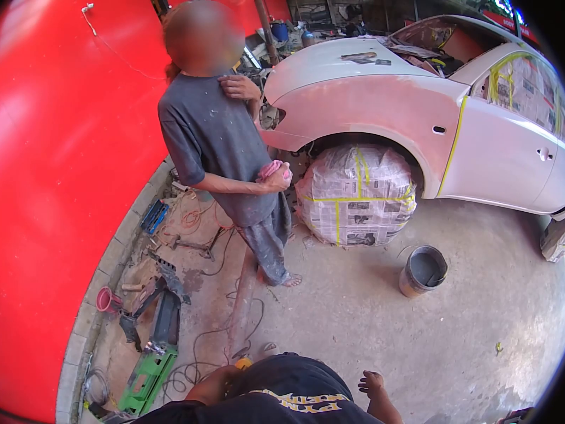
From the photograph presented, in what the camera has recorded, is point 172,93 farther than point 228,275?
No

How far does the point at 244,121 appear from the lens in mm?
745

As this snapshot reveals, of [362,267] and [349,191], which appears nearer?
[349,191]

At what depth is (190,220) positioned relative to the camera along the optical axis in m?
2.22

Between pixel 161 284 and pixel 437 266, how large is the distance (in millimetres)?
2080

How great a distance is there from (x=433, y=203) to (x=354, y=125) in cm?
138.5

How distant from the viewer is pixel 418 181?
1.26 meters

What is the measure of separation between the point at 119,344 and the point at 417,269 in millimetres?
2673

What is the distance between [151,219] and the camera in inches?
90.06

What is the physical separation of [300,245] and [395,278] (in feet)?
2.73

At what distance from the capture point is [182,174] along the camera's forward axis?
2.229 feet

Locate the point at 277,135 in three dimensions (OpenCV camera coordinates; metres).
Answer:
(-0.022, -0.425, 1.150)

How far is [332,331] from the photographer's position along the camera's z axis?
131.0cm

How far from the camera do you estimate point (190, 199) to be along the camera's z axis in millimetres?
2402

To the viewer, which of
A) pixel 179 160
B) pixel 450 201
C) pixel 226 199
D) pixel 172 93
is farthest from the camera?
pixel 450 201

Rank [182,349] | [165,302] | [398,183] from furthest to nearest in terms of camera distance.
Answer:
[165,302] → [182,349] → [398,183]

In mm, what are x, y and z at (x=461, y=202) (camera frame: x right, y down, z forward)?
(1711, -107, 1517)

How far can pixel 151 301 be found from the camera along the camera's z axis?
58.90 inches

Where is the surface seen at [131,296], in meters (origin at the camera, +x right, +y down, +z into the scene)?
(-1.498, 0.851, 1.660)

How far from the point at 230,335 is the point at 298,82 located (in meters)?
1.53

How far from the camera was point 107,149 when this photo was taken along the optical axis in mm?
1613

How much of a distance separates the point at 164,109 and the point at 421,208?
2.04 m

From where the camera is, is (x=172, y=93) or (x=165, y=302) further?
(x=165, y=302)
